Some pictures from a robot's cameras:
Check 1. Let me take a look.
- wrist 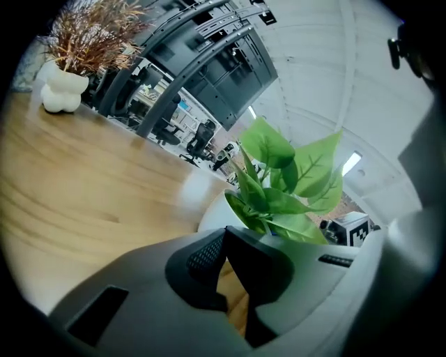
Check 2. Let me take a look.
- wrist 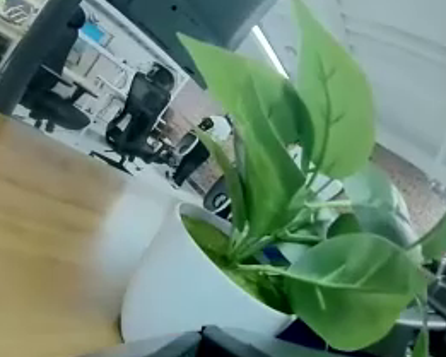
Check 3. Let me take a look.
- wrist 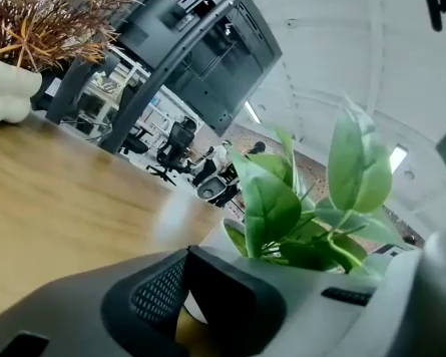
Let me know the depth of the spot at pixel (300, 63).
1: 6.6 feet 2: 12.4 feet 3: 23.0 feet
1

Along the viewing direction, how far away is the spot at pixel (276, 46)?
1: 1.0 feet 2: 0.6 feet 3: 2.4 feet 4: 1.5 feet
3

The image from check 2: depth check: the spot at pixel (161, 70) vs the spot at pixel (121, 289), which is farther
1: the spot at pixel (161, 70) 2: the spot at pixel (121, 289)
1

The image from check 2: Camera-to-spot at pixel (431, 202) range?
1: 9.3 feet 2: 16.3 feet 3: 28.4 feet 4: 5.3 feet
1

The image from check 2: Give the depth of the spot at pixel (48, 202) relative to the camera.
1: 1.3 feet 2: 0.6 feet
2

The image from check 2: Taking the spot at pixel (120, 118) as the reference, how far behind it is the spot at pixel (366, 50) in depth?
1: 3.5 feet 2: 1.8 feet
2

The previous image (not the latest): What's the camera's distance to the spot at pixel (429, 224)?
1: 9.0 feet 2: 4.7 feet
1

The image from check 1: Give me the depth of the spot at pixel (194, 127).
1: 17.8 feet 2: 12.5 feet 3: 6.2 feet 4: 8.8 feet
4

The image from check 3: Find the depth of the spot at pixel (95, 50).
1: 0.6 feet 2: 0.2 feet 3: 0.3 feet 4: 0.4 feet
4

